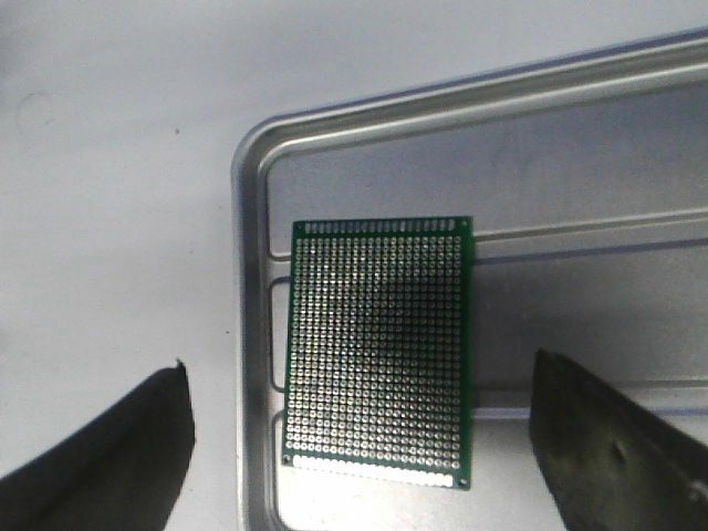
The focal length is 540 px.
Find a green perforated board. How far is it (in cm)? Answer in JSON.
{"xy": [379, 351], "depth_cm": 17.3}
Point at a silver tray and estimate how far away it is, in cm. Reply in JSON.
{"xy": [249, 332], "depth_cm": 18.7}
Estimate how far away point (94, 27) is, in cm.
23.7
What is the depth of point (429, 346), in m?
0.168
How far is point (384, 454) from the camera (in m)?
0.169
